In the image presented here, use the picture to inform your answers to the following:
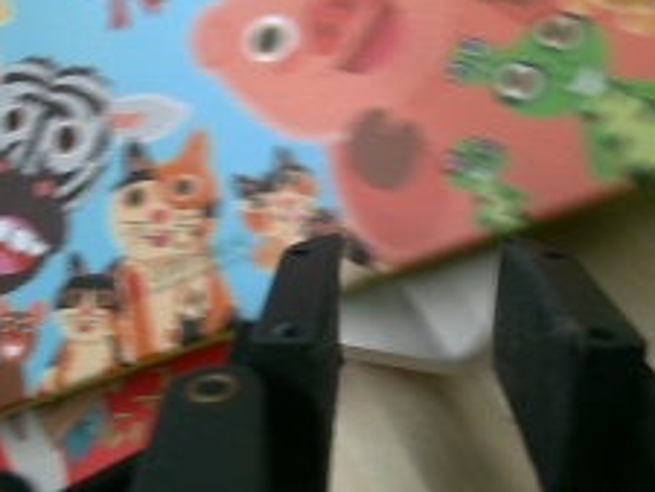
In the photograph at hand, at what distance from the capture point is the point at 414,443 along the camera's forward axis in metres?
0.125

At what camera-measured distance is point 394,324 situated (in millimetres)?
137

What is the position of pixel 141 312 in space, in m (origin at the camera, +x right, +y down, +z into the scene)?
(-0.041, 0.015, 0.144)

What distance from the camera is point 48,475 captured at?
142 mm

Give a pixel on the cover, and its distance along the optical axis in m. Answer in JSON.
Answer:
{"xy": [179, 77], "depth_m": 0.150}

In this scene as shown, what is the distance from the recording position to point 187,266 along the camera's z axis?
5.58 inches

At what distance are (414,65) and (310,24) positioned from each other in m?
0.027

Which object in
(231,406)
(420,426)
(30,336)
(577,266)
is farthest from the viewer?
(30,336)

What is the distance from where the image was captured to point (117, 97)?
0.511ft

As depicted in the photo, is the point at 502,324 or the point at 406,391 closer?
the point at 502,324

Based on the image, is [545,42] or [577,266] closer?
[577,266]

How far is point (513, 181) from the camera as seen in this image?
0.125 m

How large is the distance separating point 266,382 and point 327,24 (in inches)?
3.64

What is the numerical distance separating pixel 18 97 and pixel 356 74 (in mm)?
94

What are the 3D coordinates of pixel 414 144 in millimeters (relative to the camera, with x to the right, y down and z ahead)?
(19, -22, 134)

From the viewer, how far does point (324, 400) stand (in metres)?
0.076

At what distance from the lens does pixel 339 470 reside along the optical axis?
12.7 cm

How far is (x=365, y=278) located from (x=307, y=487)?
6.1cm
